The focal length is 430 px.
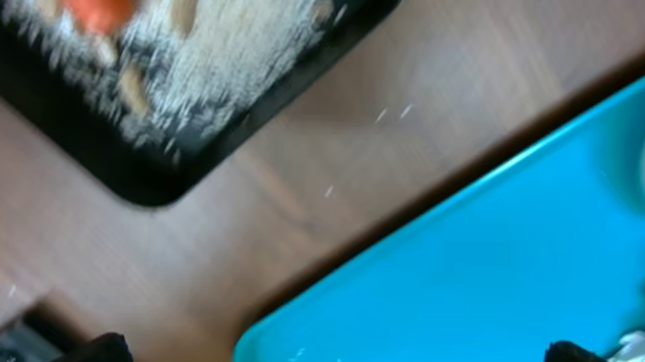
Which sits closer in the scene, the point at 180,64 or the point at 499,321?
the point at 180,64

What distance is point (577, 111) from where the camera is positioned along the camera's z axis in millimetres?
240

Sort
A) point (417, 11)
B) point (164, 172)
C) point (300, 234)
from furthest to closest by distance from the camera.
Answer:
point (300, 234) → point (164, 172) → point (417, 11)

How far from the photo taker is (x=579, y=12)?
0.726 feet

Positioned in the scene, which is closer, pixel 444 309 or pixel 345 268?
pixel 345 268

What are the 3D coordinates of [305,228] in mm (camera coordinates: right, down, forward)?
(-10, 31, 279)

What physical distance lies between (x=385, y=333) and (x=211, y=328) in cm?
12.8

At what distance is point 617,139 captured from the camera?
242mm

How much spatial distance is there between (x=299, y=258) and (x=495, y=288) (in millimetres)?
134

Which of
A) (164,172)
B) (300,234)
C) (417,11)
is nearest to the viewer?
(417,11)

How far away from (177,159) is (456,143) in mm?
164

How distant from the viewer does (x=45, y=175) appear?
0.27 meters

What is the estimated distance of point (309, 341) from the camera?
1.017 feet

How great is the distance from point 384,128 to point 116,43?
0.15 m

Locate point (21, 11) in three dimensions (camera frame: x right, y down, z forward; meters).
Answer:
(-0.154, -0.087, 0.232)

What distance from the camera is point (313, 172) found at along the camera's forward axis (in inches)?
10.37

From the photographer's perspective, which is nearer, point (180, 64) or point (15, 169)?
point (180, 64)

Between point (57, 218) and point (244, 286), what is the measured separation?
128mm

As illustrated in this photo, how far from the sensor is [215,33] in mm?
226

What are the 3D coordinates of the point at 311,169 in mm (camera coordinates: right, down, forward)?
(-7, -6, 263)

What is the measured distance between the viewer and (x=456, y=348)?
0.31 m

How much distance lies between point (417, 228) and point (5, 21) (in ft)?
0.83

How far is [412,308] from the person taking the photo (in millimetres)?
294
